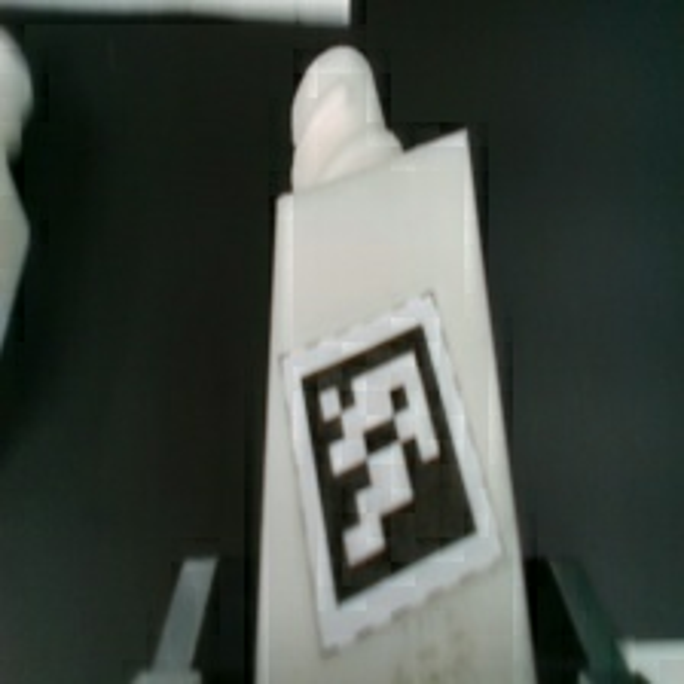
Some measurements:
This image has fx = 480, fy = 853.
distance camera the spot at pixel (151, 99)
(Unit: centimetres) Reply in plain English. From the viewpoint of this photo, the spot at pixel (151, 99) is 19.2 centimetres away.
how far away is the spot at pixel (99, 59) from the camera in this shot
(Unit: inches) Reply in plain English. The distance between the lens and the spot at pixel (99, 59) is 7.6 inches.
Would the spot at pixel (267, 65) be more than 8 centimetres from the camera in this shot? Yes
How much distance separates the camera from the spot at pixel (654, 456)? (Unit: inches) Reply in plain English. From the lens, the spot at pixel (654, 456) is about 7.2 inches away.
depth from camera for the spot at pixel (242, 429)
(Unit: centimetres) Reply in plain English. The distance between the lens and the spot at pixel (242, 429) is 17.2 centimetres.
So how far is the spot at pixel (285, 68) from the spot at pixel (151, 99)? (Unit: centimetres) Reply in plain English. The straight-line distance between the spot at pixel (285, 68) and the spot at pixel (151, 99) is 5.4 centimetres.
